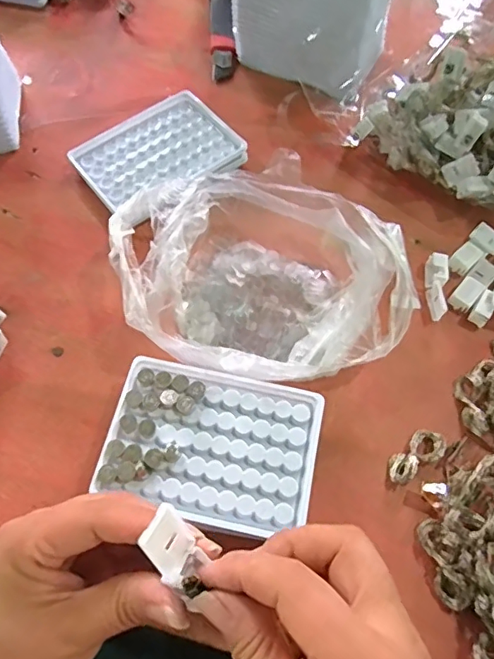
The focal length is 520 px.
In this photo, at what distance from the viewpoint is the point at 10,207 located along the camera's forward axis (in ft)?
1.464

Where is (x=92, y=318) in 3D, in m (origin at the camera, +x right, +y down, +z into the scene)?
(-0.118, -0.008, 0.395)

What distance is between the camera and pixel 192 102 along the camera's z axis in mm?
476

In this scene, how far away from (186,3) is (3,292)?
0.391 meters

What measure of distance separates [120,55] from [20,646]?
1.697 ft

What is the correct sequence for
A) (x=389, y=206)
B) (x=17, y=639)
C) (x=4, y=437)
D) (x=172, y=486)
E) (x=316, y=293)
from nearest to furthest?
1. (x=17, y=639)
2. (x=172, y=486)
3. (x=4, y=437)
4. (x=316, y=293)
5. (x=389, y=206)

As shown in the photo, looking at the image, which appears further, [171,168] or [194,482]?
[171,168]

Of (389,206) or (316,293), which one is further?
(389,206)

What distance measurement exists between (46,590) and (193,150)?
357mm

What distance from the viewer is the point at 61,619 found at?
22.3 cm

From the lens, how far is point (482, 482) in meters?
0.337

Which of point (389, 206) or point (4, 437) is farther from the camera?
point (389, 206)

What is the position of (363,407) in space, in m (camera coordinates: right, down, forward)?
(0.085, 0.057, 0.377)

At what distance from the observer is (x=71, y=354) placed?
385mm

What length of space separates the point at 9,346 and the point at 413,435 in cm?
30.1

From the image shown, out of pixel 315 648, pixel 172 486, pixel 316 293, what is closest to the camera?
pixel 315 648

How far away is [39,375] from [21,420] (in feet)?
0.115

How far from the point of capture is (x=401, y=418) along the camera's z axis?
1.218 feet

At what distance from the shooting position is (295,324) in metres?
0.397

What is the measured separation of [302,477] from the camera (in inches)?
12.72

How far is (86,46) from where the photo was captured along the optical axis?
0.541 metres

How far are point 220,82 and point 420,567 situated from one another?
0.462 m

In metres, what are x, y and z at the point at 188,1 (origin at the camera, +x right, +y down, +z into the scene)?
(-0.065, -0.364, 0.574)
